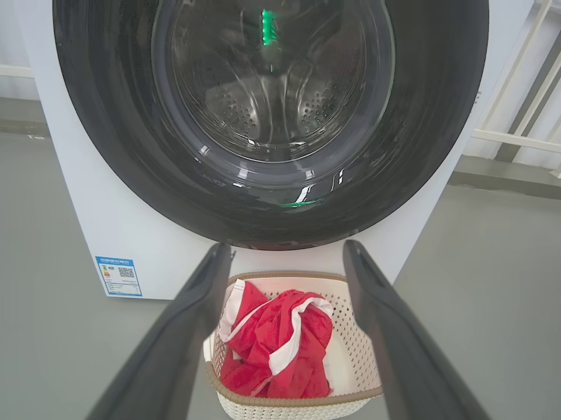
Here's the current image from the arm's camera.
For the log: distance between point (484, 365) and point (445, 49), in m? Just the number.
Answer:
0.64
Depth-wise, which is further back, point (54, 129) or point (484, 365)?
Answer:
point (484, 365)
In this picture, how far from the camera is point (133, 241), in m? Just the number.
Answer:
0.49
